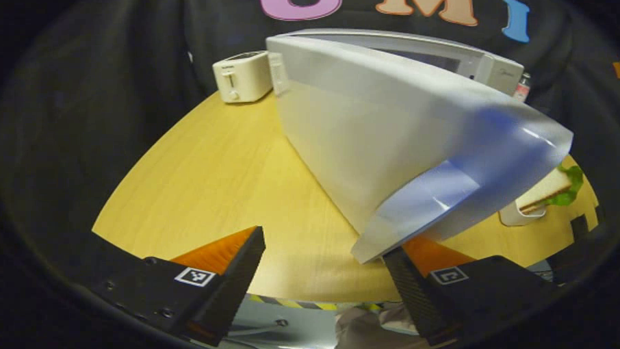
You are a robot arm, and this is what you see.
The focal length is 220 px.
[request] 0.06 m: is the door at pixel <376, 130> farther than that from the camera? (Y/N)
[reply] Y
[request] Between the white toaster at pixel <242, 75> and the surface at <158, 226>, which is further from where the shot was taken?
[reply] white toaster at pixel <242, 75>
